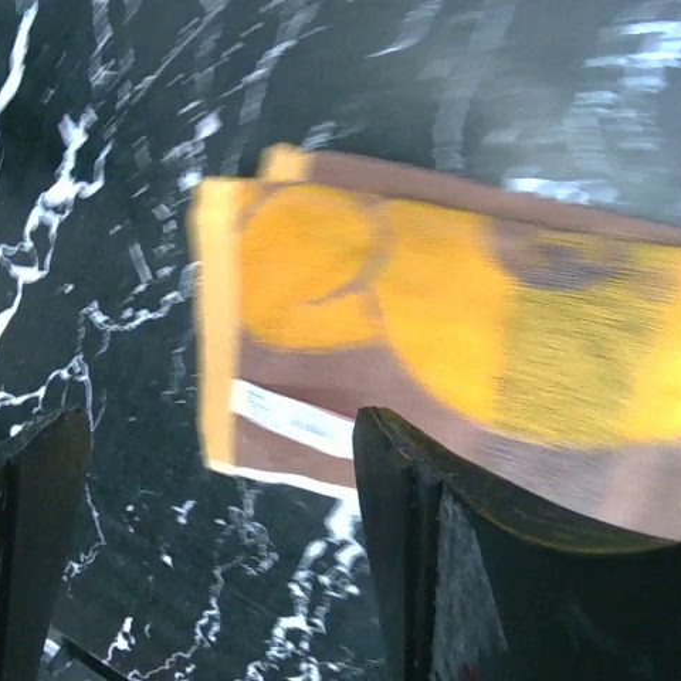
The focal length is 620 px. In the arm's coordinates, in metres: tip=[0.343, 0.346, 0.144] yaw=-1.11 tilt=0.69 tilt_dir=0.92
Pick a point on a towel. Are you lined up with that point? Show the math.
Towel: at (615, 351)
Where the gripper would land if lowered straight down: (316, 325)
Error right in the picture ~ 0.105 m
Error up in the picture ~ 0.000 m
Picture right, in the arm's axes = (cos(yaw), sin(yaw)) = (cos(-1.11), sin(-1.11)) = (0.445, -0.896)
Picture up, in the arm's axes = (-sin(yaw), cos(yaw)) = (0.896, 0.445)
Move = error right * picture right + error up * picture up = 0.105 * (0.445, -0.896) + 0.000 * (0.896, 0.445) = (0.047, -0.094) m
Goal = tip + move = (0.343, 0.346) + (0.047, -0.094) = (0.390, 0.252) m
Distance to move = sqrt(0.047**2 + (-0.094)**2) = 0.105 m
Lined up (within 0.02 m)? 0.105 >= 0.02, so no
